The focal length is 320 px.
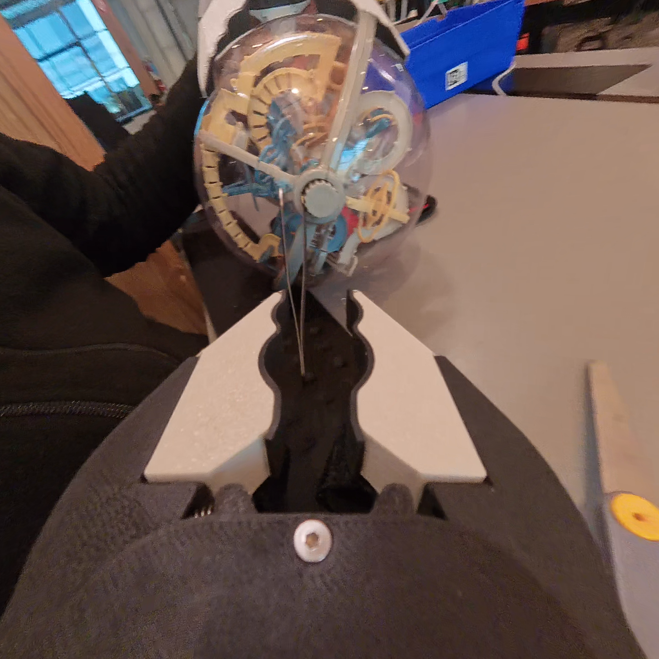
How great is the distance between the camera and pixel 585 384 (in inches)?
7.71

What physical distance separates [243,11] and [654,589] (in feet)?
1.300

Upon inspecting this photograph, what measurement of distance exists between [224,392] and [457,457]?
0.056 meters

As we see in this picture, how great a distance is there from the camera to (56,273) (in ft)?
0.725

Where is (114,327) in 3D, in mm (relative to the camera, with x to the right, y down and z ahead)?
(-158, -2, 224)

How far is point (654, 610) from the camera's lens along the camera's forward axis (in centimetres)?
11.5

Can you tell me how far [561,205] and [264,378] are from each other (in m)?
0.353

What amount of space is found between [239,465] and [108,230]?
41.1 cm

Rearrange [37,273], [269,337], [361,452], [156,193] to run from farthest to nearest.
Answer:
1. [156,193]
2. [37,273]
3. [269,337]
4. [361,452]

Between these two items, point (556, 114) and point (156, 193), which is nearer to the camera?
point (156, 193)

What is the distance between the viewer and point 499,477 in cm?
6.5

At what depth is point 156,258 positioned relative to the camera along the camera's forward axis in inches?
29.72

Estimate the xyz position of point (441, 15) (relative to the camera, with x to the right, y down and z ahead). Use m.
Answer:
(0.246, -0.703, 0.704)

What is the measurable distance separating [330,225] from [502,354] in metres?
0.147

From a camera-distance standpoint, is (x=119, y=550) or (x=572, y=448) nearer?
(x=119, y=550)

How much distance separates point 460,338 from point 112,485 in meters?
0.231

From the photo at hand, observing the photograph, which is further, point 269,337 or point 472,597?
point 269,337

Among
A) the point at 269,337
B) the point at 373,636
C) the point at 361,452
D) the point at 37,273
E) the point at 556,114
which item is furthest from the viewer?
the point at 556,114

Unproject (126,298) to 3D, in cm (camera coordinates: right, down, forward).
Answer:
(-18.2, -2.8, 27.4)

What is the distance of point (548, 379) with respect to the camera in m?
0.203

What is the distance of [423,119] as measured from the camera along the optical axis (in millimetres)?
211

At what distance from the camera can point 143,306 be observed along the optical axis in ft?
2.644

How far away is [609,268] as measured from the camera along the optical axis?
0.806 ft
